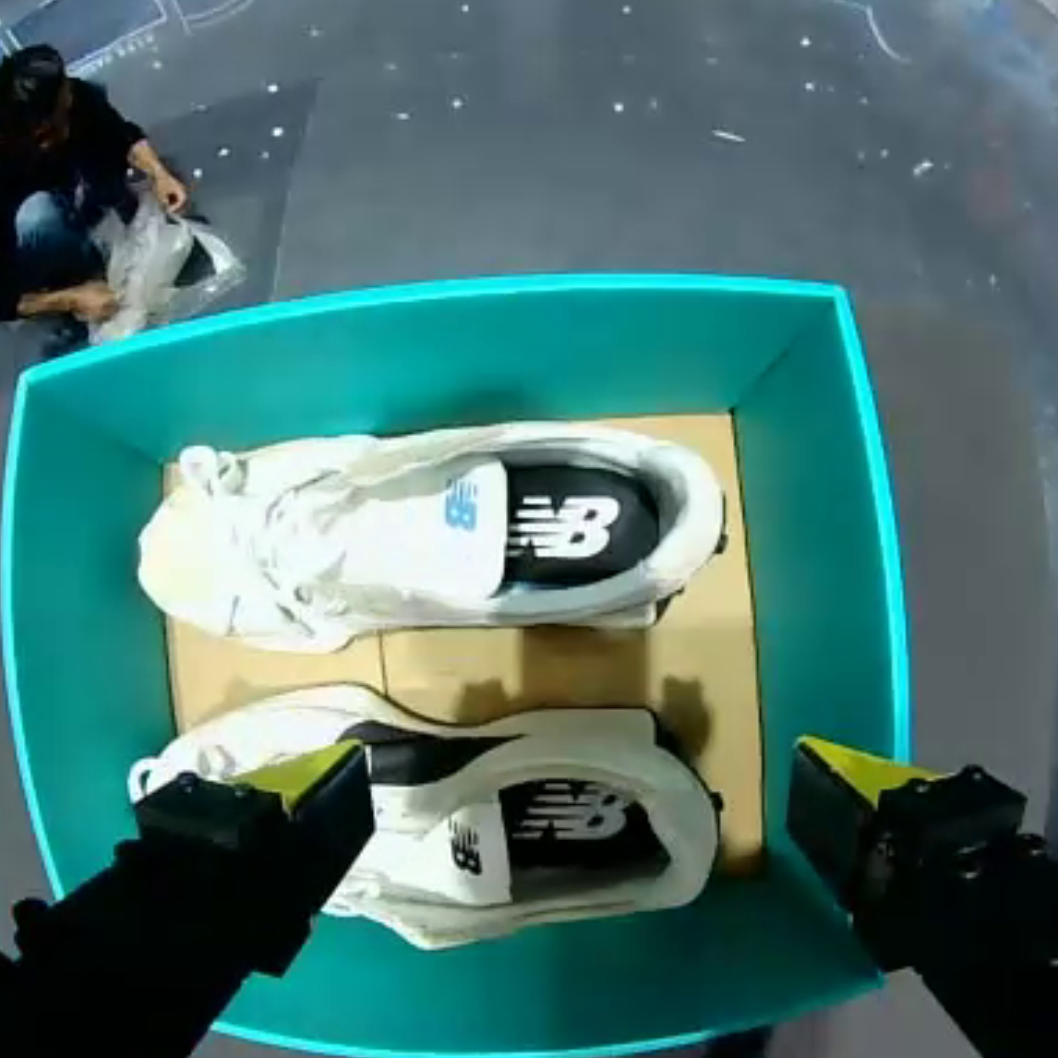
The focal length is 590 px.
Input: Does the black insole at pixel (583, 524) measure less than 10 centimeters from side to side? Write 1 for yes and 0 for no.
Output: 1
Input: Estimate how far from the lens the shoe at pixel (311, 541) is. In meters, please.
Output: 0.264 meters
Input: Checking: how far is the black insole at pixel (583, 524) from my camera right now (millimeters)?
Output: 262 millimeters
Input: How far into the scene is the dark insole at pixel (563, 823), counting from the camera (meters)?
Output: 0.260 meters
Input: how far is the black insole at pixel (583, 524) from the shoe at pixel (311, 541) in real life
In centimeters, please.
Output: 13.1 centimeters
